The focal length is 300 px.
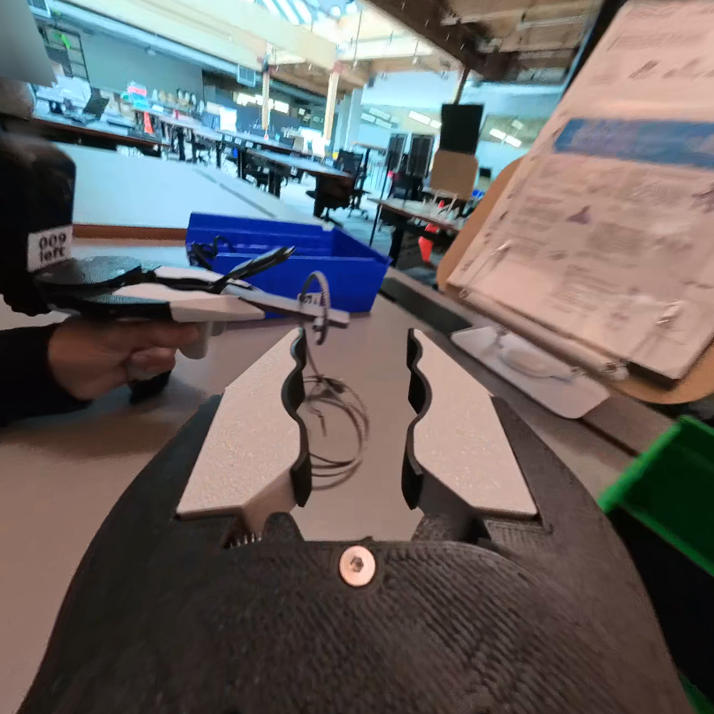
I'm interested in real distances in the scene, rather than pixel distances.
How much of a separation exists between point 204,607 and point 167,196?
1.113 metres

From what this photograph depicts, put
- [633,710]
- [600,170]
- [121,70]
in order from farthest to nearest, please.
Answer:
1. [121,70]
2. [600,170]
3. [633,710]

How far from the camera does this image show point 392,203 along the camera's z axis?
2.246 meters

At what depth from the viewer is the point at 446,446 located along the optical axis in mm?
75

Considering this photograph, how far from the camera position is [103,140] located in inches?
85.88

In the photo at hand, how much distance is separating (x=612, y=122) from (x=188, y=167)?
5.543 ft

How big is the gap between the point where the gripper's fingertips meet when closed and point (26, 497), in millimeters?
254

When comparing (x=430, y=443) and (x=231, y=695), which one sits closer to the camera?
(x=231, y=695)

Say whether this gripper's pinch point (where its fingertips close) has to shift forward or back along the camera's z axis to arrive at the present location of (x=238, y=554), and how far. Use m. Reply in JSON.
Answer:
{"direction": "back", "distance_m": 0.102}

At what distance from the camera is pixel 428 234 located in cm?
207.8

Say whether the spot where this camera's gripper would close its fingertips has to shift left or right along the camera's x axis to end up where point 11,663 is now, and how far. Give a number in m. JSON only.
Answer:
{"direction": "left", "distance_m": 0.168}

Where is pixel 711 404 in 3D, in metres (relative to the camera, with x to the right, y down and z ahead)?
(2.297, 0.305, 1.943)

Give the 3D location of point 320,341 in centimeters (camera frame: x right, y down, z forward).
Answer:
(-3.4, -1.5, 27.6)

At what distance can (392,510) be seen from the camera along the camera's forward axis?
25.0 cm

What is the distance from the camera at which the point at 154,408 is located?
0.284 meters

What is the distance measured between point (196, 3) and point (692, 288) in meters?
7.484

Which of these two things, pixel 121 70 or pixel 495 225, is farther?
pixel 121 70

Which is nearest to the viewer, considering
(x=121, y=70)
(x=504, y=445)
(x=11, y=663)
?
(x=504, y=445)

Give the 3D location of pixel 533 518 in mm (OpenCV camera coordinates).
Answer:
(36, 33, 61)

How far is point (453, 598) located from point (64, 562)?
0.813 feet

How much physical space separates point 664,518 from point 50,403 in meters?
0.560

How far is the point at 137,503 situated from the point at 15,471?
0.842 ft

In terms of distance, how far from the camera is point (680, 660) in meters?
0.192

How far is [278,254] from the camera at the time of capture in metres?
0.202

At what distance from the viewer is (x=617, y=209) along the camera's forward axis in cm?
36.2

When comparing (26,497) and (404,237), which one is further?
(404,237)

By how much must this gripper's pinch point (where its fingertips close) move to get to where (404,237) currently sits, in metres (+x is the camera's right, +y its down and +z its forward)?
(0.450, -1.124, 2.690)
